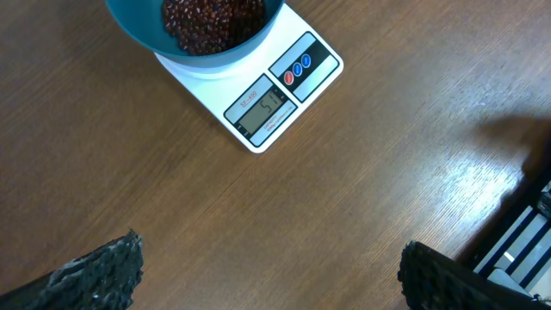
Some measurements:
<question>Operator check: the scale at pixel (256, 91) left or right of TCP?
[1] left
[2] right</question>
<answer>1</answer>
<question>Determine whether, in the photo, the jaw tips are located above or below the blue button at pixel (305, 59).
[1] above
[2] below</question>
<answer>2</answer>
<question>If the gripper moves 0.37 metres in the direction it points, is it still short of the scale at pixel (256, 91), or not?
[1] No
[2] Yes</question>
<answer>1</answer>
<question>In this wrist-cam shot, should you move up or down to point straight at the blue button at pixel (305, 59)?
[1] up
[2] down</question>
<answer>1</answer>
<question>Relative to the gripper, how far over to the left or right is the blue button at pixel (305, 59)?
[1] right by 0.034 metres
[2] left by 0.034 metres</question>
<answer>1</answer>
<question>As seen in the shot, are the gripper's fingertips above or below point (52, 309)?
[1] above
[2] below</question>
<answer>1</answer>
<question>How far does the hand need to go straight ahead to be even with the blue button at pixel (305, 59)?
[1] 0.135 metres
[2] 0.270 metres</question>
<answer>2</answer>
